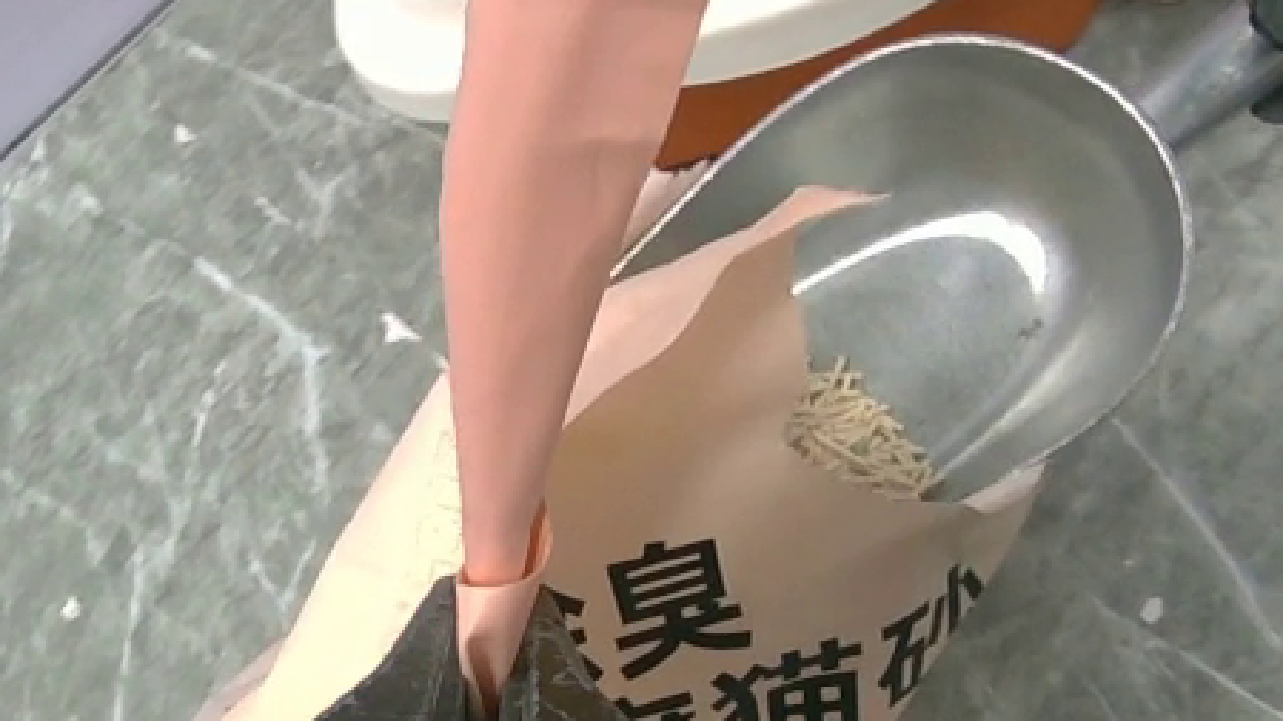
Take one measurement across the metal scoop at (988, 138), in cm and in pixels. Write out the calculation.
True size ≈ 7.0 cm
Opposite edges: (872, 51), (1184, 286)
Size in pixels = √((1184 − 872)² + (286 − 51)²) = 391 px
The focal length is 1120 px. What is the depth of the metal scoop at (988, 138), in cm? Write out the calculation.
Depth = focal length × true size ÷ size in pixels = 1120 × 7.0 ÷ 391 = 20.1 cm
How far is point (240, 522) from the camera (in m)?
0.449
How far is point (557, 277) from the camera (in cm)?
10.4
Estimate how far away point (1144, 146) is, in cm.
18.9
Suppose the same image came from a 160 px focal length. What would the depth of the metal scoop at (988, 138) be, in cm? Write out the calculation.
Depth = focal length × true size ÷ size in pixels = 160 × 7.0 ÷ 391 = 2.9 cm
